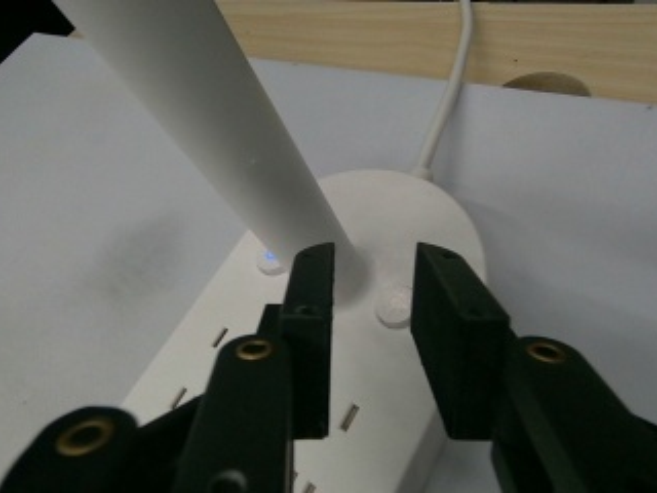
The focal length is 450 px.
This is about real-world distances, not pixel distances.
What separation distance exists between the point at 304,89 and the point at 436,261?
8.09 inches

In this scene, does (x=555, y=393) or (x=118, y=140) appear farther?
(x=118, y=140)

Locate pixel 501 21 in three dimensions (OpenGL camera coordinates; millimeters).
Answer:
(106, 137, -269)

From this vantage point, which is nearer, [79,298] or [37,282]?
[79,298]

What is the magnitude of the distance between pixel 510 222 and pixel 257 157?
0.389 feet

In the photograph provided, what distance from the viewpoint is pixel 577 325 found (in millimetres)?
147

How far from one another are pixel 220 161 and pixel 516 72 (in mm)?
211

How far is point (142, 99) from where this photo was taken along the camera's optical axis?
83 millimetres

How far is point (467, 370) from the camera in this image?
7.2 centimetres

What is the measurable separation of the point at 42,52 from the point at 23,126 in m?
0.13

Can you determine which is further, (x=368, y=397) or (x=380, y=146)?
(x=380, y=146)

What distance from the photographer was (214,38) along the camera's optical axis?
78mm

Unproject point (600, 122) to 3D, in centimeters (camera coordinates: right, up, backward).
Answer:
(11.4, 5.2, -18.5)

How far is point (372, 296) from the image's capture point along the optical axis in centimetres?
14.4

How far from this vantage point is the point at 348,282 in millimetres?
141

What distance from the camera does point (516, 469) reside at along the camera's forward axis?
0.06 meters

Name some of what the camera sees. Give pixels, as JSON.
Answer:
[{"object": "white cord", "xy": [452, 89]}]

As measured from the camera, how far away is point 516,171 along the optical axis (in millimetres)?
186
